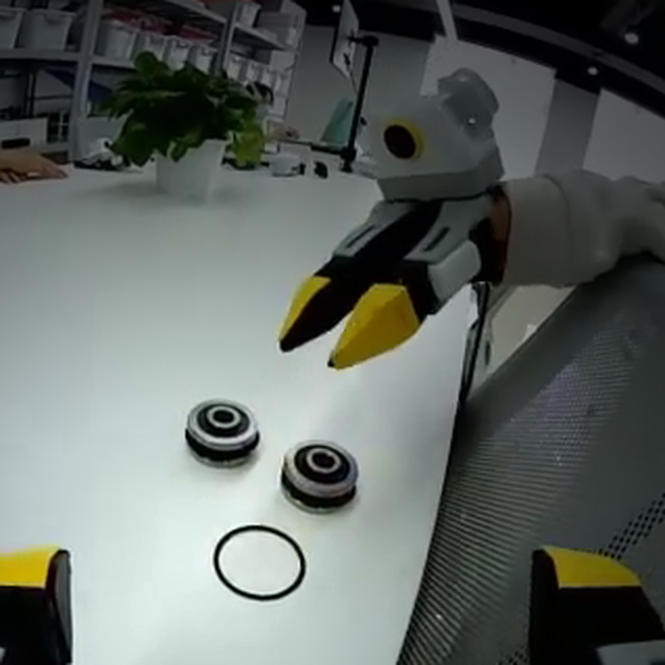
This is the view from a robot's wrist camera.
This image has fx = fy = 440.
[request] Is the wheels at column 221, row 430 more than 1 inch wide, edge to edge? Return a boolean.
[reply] True
